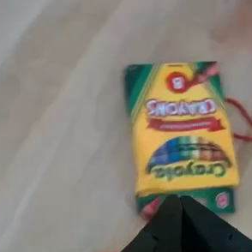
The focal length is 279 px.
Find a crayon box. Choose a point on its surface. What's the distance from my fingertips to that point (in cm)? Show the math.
Where the fingertips would meet: at (180, 204), depth ≈ 11.0 cm
Crayon box: at (182, 132), depth ≈ 19.3 cm
Forward = object depth - fingertip depth = 19.3 - 11.0 = 8.3 cm
Right of the fingertips ≈ 0.9 cm
Down from the fingertips ≈ -3.5 cm
Distance = sqrt(forward^2 + right^2 + down^2) = sqrt(8.3^2 + 0.9^2 + (-3.5)^2) = 9.1 cm
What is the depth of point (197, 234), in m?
0.08
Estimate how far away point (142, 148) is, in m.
0.19
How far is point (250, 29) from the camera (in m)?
0.24
